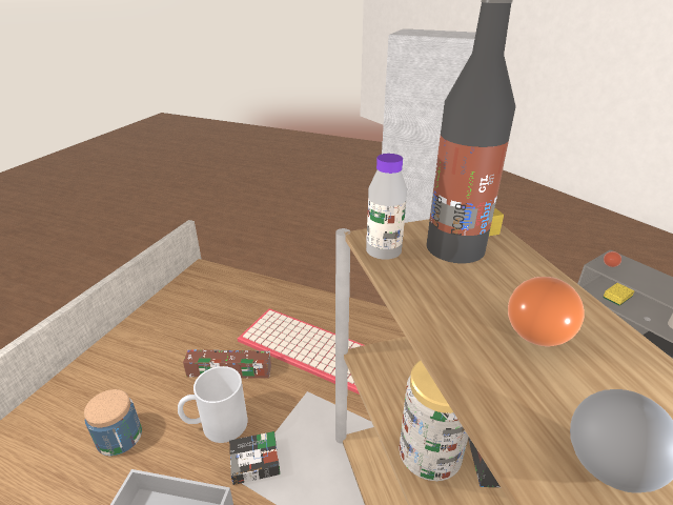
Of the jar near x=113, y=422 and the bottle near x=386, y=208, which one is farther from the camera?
Of the bottle near x=386, y=208 and the jar near x=113, y=422, the camera is farther from the jar.
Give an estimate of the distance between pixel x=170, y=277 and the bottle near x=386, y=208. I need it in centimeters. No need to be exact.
Between pixel x=170, y=277 and the bottle near x=386, y=208, the distance is 95 centimeters.
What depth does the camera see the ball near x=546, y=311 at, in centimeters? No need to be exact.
Along the camera's viewing axis, the ball near x=546, y=311 is 41 centimeters out.
